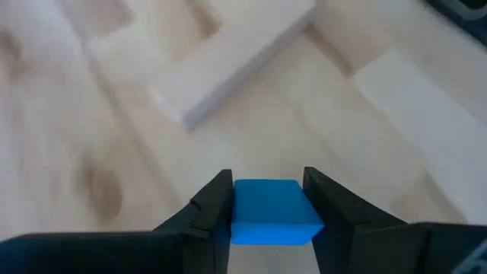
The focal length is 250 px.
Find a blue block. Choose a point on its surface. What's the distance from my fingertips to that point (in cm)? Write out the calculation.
Where the fingertips would meet: at (268, 182), depth ~ 11.0 cm
Blue block: at (272, 221), depth ~ 8.6 cm
Forward = object depth - fingertip depth = 8.6 - 11.0 = -2.4 cm
Right of the fingertips ~ -0.1 cm
Down from the fingertips ~ 0.9 cm
Straight-line distance = sqrt(forward**2 + right**2 + down**2) = sqrt((-2.4)**2 + (-0.1)**2 + 0.9**2) = 2.6 cm
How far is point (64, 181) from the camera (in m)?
0.132
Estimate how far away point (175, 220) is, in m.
0.064
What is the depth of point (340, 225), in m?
0.067
